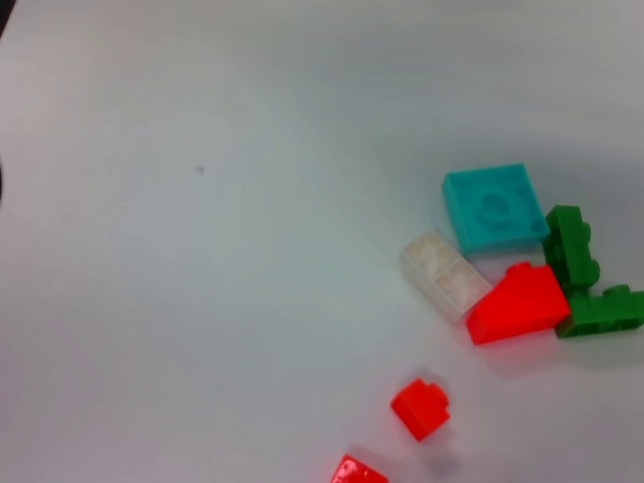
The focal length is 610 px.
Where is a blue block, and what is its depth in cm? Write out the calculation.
Pixel: (493, 203)
Edges: (450, 215), (539, 204)
Size in the image = sqrt((539 - 450)^2 + (215 - 204)^2) = 90 px
True size: about 3.4 cm
Distance = focal length * true size / size in the image = 610 * 3.4 / 90 = 23.0 cm
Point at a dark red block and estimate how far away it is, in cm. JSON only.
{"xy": [349, 467], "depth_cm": 19.3}
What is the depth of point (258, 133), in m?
0.251
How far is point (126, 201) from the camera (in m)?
0.232
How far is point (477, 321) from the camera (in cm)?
21.1
